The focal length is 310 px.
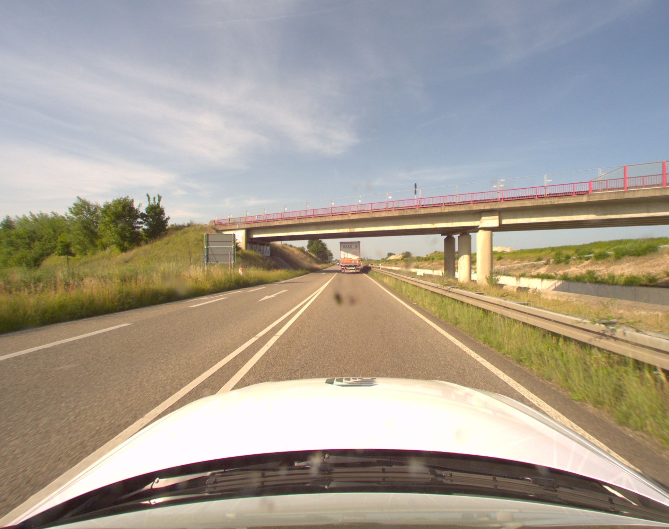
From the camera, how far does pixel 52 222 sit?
207ft

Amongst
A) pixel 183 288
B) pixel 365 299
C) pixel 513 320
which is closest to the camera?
pixel 513 320

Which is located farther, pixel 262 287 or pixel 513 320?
pixel 262 287

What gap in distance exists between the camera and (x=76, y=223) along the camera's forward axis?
158ft

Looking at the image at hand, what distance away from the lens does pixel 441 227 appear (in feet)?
98.2

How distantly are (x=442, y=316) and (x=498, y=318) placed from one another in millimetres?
1685

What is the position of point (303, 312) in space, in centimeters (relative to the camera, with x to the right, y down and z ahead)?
(-92, 145, 958)

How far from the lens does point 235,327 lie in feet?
24.9

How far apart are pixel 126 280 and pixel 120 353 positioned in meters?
8.47

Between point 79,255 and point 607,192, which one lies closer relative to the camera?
point 607,192

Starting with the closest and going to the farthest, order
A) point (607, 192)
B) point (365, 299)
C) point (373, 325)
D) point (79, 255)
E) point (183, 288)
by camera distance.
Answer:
point (373, 325), point (365, 299), point (183, 288), point (607, 192), point (79, 255)

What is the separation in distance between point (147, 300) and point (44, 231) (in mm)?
64155

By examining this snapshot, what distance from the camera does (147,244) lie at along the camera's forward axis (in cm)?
4194

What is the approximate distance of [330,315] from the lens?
29.2ft

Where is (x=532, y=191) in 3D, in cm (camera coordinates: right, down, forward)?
(1640, -593, 2495)

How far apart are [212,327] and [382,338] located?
4.22m

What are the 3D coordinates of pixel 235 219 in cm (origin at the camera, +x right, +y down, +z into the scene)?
(-1367, -625, 4389)

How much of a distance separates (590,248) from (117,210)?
92958 millimetres

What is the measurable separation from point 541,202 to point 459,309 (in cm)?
2238

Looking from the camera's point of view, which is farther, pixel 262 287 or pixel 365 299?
pixel 262 287

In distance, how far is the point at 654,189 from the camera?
2063 cm

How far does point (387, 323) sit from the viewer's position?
768cm

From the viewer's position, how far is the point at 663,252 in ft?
152
